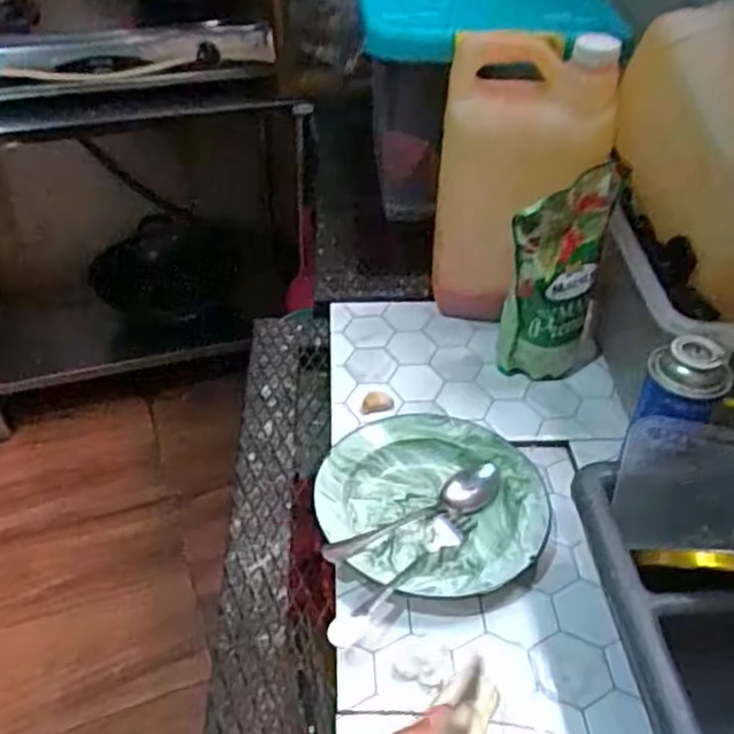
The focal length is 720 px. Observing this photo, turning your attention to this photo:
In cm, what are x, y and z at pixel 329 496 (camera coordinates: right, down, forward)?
(-3.5, 12.1, 67.5)

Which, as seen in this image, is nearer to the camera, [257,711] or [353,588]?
[257,711]

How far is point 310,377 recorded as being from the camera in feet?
2.816

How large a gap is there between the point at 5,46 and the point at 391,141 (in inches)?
35.05

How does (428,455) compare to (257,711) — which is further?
(428,455)

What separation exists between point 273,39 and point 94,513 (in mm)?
1135

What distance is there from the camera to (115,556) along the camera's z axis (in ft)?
5.098

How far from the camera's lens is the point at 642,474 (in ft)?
2.063

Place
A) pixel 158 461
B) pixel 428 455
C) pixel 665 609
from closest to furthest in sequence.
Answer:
pixel 665 609 < pixel 428 455 < pixel 158 461

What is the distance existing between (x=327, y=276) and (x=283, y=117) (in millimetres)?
709

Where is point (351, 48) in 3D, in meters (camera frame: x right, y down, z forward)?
(-0.033, -0.688, 1.563)

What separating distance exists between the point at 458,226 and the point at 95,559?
113.0cm

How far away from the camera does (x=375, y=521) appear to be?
0.688 meters

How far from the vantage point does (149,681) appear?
1343 millimetres

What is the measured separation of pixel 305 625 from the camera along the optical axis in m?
0.611

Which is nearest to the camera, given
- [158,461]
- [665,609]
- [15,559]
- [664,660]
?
[664,660]

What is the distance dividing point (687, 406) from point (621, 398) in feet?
0.691

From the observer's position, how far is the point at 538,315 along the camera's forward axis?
76.0 centimetres

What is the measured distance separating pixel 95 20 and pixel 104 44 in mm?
193

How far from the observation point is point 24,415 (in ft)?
5.970

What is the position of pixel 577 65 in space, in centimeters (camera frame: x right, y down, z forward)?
(21.5, -30.7, 73.8)

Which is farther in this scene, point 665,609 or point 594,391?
point 594,391

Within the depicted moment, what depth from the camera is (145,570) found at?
5.036 feet
